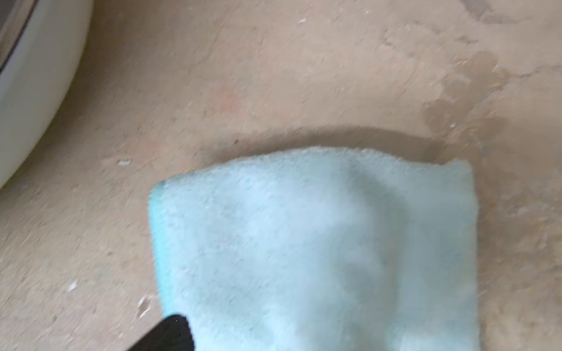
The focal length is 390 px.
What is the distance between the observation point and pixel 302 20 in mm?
235

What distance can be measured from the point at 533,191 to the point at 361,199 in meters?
0.097

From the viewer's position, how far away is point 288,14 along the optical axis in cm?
23.8

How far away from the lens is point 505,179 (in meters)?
0.193

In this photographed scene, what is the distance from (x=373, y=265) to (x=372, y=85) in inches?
3.78

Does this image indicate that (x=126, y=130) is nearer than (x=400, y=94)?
No

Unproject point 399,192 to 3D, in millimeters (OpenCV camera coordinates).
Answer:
(57, 8, 183)

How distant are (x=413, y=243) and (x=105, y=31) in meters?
0.217

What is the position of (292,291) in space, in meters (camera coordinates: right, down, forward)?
(0.007, 0.046, 0.184)

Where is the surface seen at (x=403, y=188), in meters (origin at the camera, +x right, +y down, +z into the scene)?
(0.059, 0.006, 0.182)

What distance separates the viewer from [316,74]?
22.8 cm

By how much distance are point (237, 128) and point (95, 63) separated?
0.314 feet

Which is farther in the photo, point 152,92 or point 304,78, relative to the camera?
point 152,92

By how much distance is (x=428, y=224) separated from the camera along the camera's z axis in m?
0.179

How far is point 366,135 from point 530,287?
0.112 metres

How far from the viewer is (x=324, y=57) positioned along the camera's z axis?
0.228 meters

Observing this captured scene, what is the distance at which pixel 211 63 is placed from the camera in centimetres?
24.4

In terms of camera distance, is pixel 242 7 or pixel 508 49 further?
pixel 242 7

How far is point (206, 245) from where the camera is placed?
0.189 metres

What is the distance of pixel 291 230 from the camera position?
187 mm

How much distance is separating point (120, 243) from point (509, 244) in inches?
7.97
